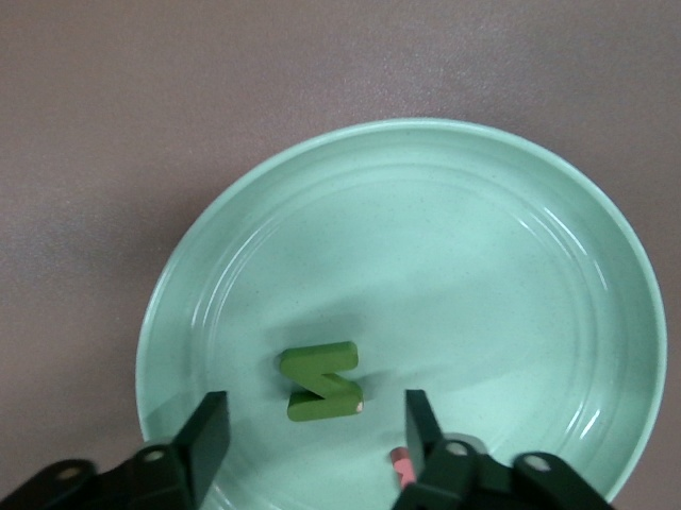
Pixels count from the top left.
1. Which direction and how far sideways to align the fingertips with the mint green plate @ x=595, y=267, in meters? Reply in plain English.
Lining my fingers up with the mint green plate @ x=595, y=267 takes a sideways move of 0.108 meters to the right.
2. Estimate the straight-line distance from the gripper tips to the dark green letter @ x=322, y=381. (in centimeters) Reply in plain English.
Measured from the fingertips, the dark green letter @ x=322, y=381 is 1.0 centimeters away.
